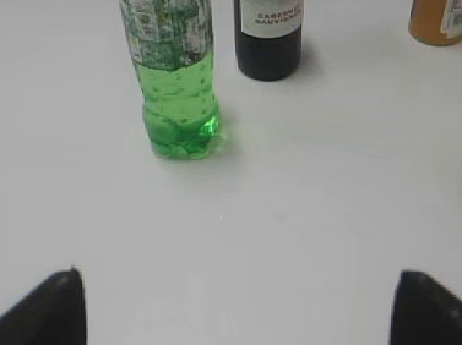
How far is the translucent green plastic sprite bottle beyond where the jaws currently end, along the gripper axis, in centimetres?
=> 29.5
L/R offset to the translucent green plastic sprite bottle from the tips, in centimetres? Count right as positive.
=> -4.5
